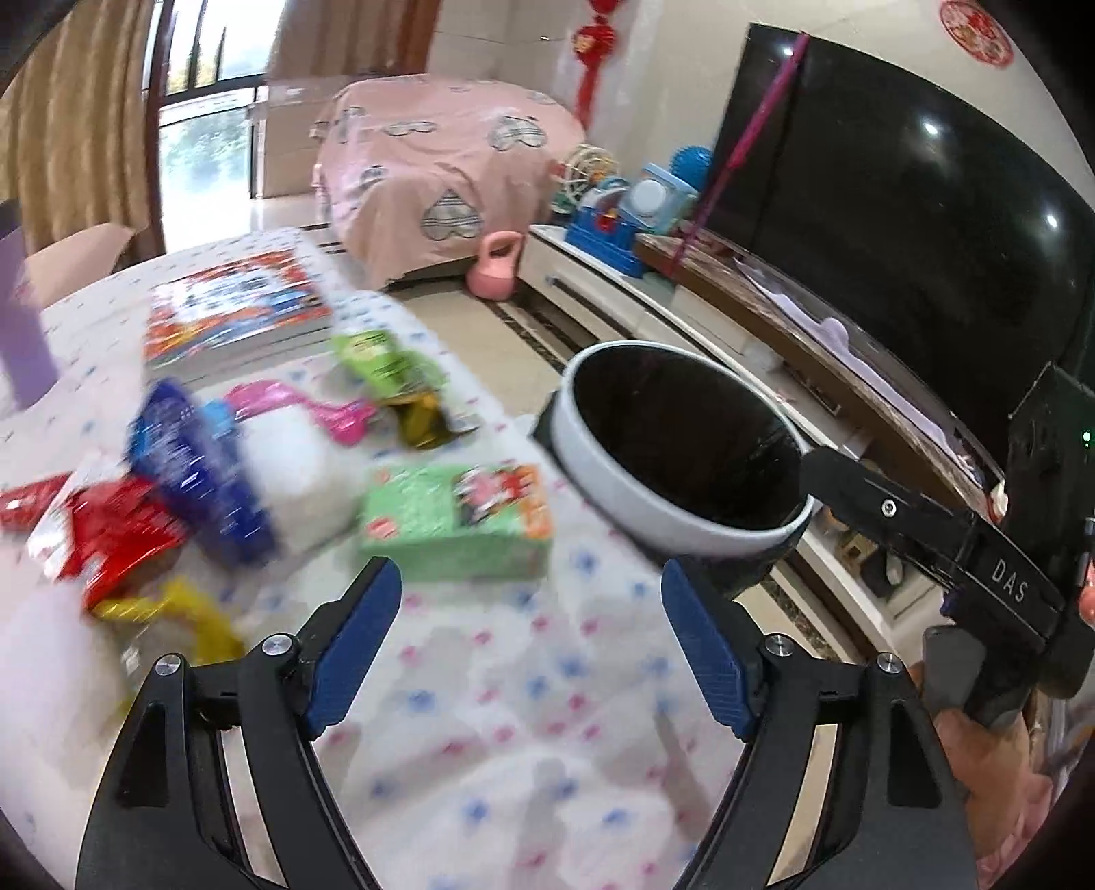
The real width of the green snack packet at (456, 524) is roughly fifty-six millimetres.
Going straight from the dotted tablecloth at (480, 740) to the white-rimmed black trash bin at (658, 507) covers one hundred forty millimetres.
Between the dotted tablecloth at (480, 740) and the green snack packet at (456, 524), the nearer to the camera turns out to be the dotted tablecloth.
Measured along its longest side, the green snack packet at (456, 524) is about eighty-six millimetres.
